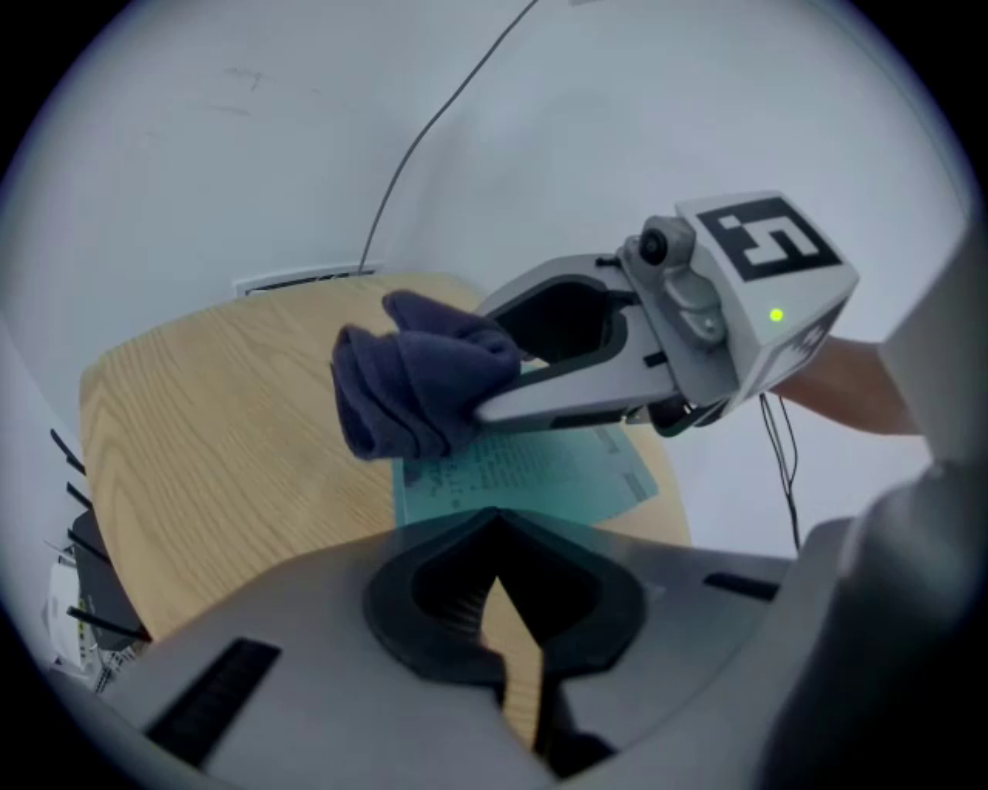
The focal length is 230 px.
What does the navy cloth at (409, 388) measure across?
3.7 in.
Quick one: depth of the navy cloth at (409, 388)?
4.1 in.
